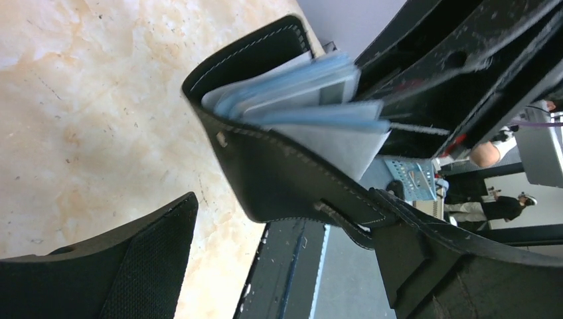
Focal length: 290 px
fingertips to the card holder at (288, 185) under 50 millimeters? (yes/no)
yes
